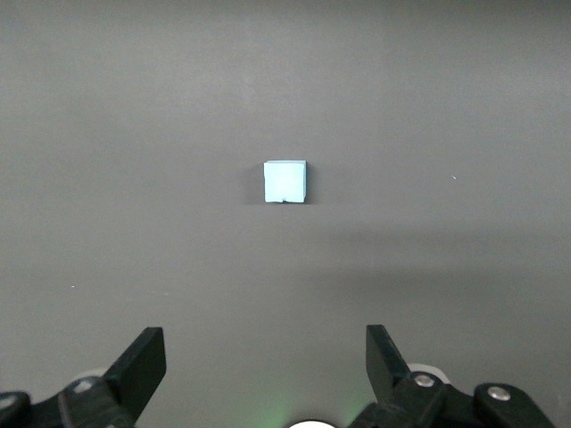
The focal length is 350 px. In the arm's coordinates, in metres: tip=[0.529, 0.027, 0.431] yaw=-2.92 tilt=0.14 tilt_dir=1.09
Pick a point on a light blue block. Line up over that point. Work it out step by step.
Light blue block: pixel (284, 176)
Going straight down, the gripper lands at: (305, 204)
Offset right in the image: about -0.029 m
Offset up in the image: about 0.053 m
Image right, in the arm's axes = (cos(yaw), sin(yaw)) = (cos(-2.92), sin(-2.92)) = (-0.976, -0.220)
Image up, in the arm's axes = (-sin(yaw), cos(yaw)) = (0.220, -0.976)
Move = offset right * image right + offset up * image up = -0.029 * (-0.976, -0.220) + 0.053 * (0.220, -0.976) = (0.040, -0.045) m
Target = tip + move = (0.529, 0.027) + (0.040, -0.045) = (0.569, -0.018) m
Length of the move = sqrt(0.040^2 + (-0.045)^2) = 0.060 m
Lined up before moving (within 0.02 m)? 0.060 >= 0.02, so no
